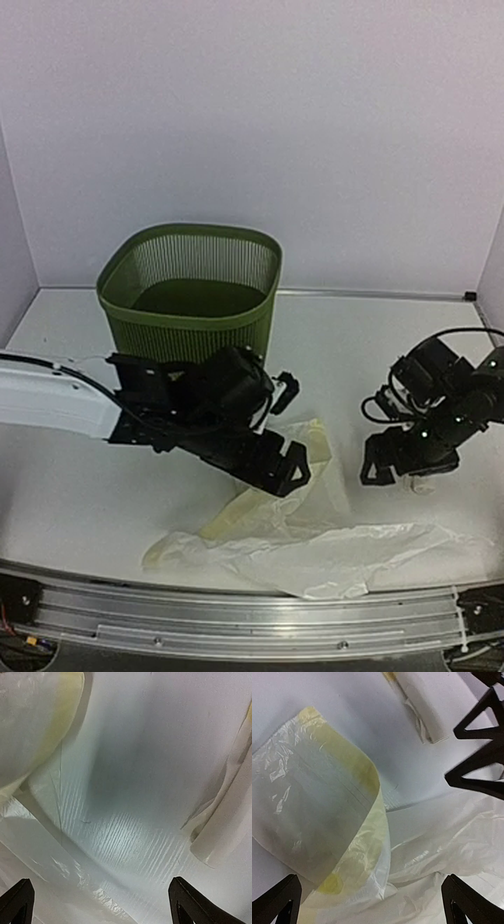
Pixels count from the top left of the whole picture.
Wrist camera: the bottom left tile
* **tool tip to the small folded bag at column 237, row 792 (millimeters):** 152
